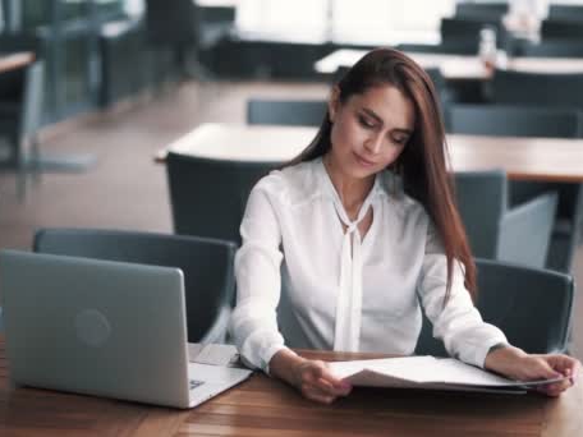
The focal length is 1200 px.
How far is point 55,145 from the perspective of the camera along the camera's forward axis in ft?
29.6

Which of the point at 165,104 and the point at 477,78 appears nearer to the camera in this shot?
the point at 477,78

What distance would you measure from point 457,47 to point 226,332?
5.04 metres

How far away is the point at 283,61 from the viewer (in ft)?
43.7

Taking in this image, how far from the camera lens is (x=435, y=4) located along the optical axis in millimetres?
13209

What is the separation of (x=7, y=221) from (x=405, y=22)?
7.71 meters

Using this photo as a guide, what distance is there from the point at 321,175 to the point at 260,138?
216 centimetres

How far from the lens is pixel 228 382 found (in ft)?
6.63

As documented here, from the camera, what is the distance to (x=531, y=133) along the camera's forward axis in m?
4.87

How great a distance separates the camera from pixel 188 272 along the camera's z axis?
278 cm

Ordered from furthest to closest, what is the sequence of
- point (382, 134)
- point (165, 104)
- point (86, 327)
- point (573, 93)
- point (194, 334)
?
point (165, 104) > point (573, 93) > point (194, 334) > point (382, 134) > point (86, 327)

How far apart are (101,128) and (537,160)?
20.5ft

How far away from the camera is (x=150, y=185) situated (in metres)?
7.55

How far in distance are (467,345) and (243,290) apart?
43 centimetres

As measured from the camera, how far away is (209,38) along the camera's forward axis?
39.0 feet

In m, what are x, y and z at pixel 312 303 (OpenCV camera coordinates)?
(0.04, 0.17, 2.40)

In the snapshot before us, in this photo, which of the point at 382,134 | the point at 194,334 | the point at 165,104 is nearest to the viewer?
the point at 382,134

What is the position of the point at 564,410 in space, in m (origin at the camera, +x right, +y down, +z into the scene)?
(0.44, 0.31, 1.92)

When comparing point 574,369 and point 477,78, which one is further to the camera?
point 477,78

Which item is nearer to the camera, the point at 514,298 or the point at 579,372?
the point at 579,372

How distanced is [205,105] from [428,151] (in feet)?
30.2

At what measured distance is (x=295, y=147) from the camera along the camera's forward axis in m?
4.40

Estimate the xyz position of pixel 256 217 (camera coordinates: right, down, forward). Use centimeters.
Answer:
(-7, 0, 233)
